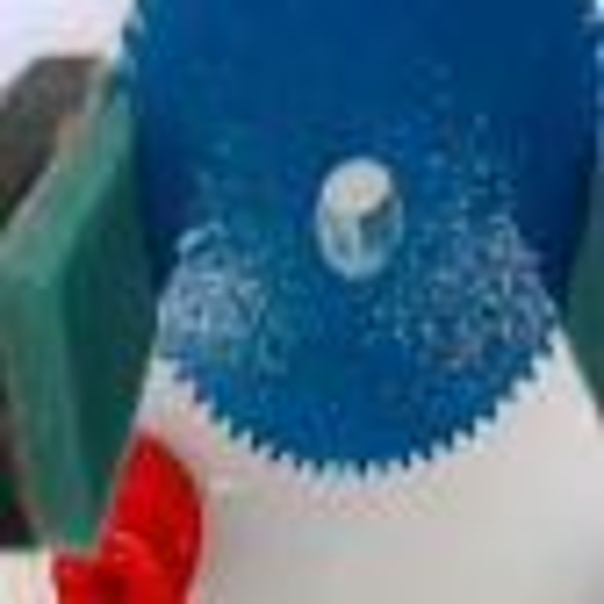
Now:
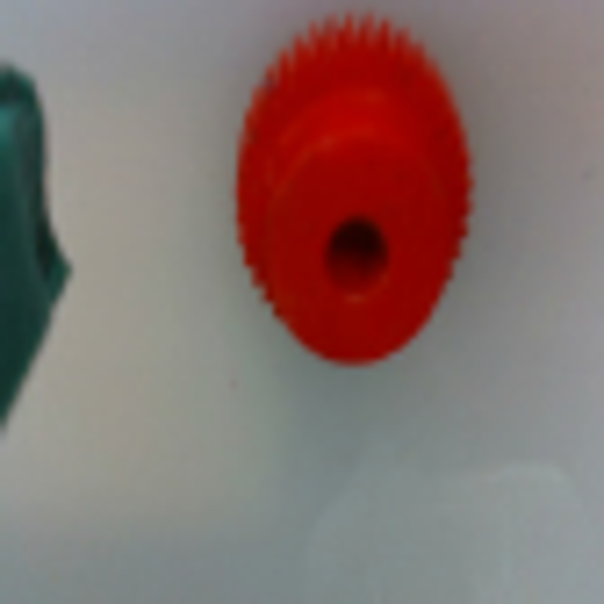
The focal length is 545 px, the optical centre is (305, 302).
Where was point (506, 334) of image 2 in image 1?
out of view
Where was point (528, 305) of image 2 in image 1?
out of view
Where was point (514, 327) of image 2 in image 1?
out of view
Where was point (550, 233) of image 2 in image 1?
out of view
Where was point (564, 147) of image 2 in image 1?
out of view
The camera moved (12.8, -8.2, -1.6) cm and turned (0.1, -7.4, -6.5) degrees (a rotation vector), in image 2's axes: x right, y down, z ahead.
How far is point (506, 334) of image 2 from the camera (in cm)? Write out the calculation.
Same point in image 1: out of view, so can't triangulate
Depth ~ 24.5 cm
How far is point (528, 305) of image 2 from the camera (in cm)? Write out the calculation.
Same point in image 1: out of view, so can't triangulate
Depth ~ 24.1 cm
